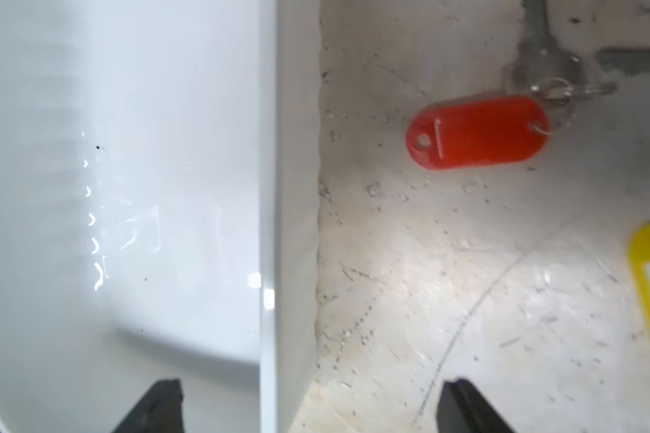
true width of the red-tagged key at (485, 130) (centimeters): 2.2
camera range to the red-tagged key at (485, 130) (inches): 6.0
